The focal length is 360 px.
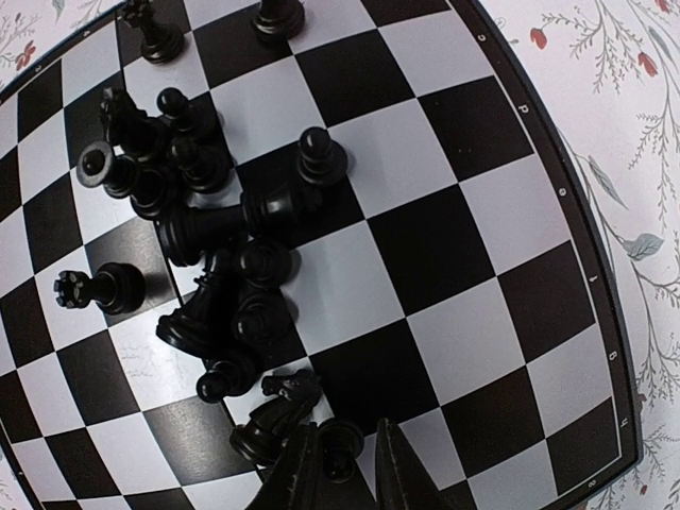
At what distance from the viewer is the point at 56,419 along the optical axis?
105 millimetres

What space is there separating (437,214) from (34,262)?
153 millimetres

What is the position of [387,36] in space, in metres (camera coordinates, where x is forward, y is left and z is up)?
(0.112, -0.016, 0.076)

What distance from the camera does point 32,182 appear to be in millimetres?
111

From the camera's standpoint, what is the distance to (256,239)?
0.098m

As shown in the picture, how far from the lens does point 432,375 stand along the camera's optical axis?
105 mm

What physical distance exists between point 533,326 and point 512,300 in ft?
0.040

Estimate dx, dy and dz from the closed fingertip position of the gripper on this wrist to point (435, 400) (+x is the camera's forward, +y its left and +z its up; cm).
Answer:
(1.1, -2.8, 0.6)

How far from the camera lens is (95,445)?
0.105 meters

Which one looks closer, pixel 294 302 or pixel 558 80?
pixel 294 302

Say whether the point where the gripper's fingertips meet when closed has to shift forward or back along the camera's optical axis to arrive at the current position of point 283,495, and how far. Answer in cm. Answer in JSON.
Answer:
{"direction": "back", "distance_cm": 3.3}

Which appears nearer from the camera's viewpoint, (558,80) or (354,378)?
(354,378)

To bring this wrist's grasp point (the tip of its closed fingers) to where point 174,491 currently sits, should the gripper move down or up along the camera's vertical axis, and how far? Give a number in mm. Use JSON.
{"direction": "down", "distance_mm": 36}

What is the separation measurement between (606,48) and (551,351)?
0.151m

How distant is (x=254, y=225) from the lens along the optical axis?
96 mm

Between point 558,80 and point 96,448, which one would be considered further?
point 558,80

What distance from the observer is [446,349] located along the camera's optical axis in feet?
0.346

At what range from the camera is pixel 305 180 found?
10.3cm

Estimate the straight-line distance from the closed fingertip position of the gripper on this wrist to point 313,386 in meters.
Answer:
0.018

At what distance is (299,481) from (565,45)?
0.196 meters

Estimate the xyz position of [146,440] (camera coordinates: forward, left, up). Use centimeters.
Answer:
(10.5, 7.0, -6.7)

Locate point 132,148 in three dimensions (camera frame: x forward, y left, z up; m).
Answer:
(0.098, 0.066, 0.033)

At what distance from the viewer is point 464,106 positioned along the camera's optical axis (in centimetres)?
11.0

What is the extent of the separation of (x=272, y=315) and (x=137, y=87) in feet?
0.327

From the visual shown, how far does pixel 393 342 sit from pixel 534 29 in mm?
151
